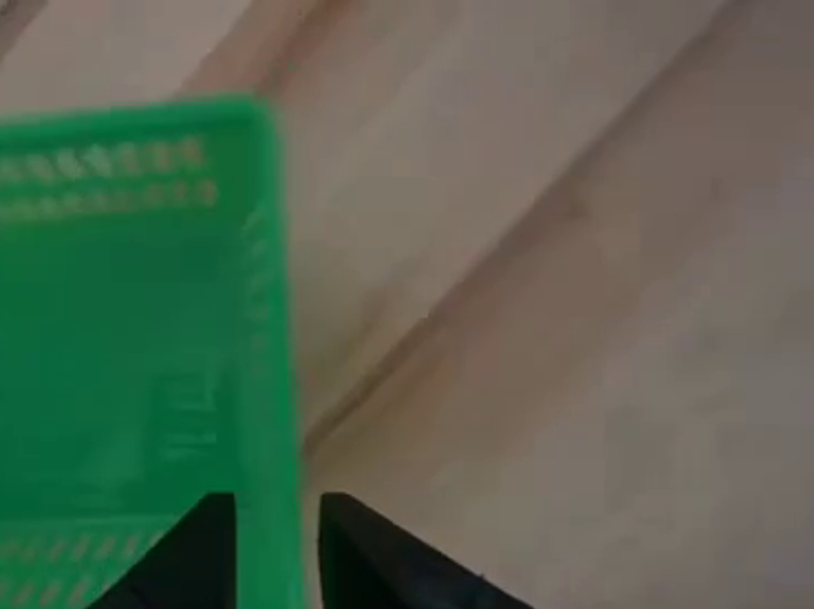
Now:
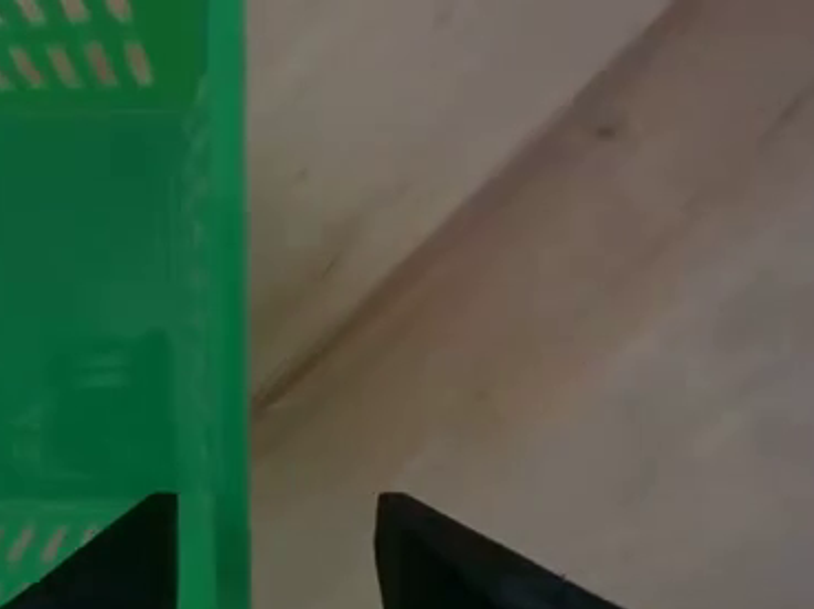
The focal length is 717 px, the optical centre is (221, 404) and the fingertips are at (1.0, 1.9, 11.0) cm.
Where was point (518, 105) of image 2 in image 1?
[506, 198]
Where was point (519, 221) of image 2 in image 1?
[515, 284]
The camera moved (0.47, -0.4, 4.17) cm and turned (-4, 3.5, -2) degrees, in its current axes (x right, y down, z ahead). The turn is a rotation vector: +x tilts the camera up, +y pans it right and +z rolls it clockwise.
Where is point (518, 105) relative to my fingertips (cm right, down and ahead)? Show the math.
In image 1: (506, 198)
Lens distortion: small
Without the rotation = (506, 198) rotated by (4, -3.5, 2) degrees = (470, 157)
Disparity in y = 157 - 105 = 52 px
Pixels from centre = 157 - 404 = -247 px
Depth = (focal length * move down - pixels from centre * move ahead) / disparity = (717 * (-0.4) - (-247) * 4.17) / 52 = (-286.8 - (-1029.99)) / 52 = 743.19 / 52 = 14.3 cm
Right of the camera = (x - centre x) * depth / focal length = (518 - 221) * 14.3 / 717 = 5.9 cm
Down from the camera = (y - centre y) * depth / focal length = (105 - 404) * 14.3 / 717 = -6.0 cm
From the fingertips = (right, down, depth) - fingertips = (5.9, -6.0, 14.3) - (1.0, 1.9, 11.0) = (4.9, -7.9, 3.3) cm
Between the fingers? no
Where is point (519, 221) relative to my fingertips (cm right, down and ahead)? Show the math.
In image 1: (515, 284)
Lens distortion: small
Without the rotation = (515, 284) rotated by (4, -3.5, 2) degrees = (473, 245)
Disparity in x = 473 - 519 = -46 px
Pixels from centre = 473 - 221 = 252 px
Depth = (focal length * move right - pixels from centre * move ahead) / disparity = (717 * 0.47 - 252 * 4.17) / (-46) = (336.99 - 1050.84) / (-46) = -713.85 / (-46) = 15.5 cm
Right of the camera = (x - centre x) * depth / focal length = (519 - 221) * 15.5 / 717 = 6.4 cm
Down from the camera = (y - centre y) * depth / focal length = (221 - 404) * 15.5 / 717 = -4.0 cm
From the fingertips = (right, down, depth) - fingertips = (6.4, -4.0, 15.5) - (1.0, 1.9, 11.0) = (5.4, -5.9, 4.5) cm
Between the fingers? no
